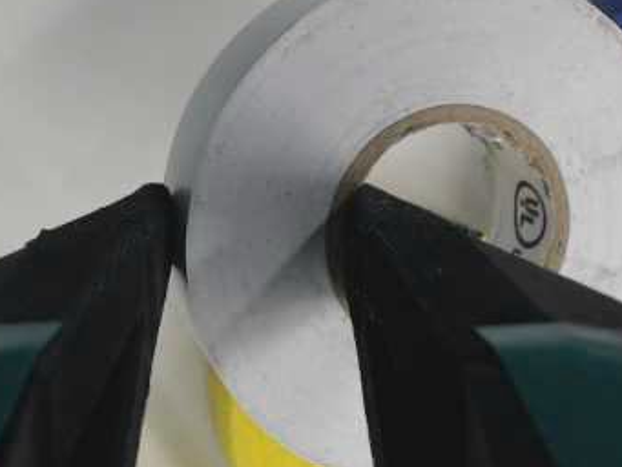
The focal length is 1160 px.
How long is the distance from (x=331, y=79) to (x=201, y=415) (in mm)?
115

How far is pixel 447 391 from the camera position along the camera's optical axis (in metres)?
0.09

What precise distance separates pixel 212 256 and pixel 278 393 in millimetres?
21

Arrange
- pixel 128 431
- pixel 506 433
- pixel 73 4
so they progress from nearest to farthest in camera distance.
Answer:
pixel 506 433 < pixel 128 431 < pixel 73 4

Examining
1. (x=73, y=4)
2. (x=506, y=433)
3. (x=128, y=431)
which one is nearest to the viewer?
(x=506, y=433)

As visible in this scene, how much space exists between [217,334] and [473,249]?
0.04 meters

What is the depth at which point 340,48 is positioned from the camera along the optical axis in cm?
14.3

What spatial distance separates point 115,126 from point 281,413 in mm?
89

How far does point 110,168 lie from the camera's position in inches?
8.86

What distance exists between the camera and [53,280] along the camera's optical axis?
0.376ft

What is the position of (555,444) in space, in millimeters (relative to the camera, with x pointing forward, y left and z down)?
(78, -16, 14)

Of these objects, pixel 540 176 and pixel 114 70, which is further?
pixel 114 70

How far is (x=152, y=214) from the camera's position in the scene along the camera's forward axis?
0.464 ft

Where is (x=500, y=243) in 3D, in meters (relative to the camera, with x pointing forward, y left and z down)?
(0.166, -0.026, 0.001)

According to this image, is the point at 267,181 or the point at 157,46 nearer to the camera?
the point at 267,181

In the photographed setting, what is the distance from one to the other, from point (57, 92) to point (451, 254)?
12.1 cm

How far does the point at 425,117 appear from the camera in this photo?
0.15 meters

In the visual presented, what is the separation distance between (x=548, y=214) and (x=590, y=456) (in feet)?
0.26

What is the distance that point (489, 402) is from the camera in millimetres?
84

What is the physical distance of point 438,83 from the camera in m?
0.15

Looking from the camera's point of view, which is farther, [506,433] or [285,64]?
[285,64]

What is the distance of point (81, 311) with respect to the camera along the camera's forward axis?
0.10m

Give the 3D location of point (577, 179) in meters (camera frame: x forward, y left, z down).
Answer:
(0.152, -0.034, -0.007)
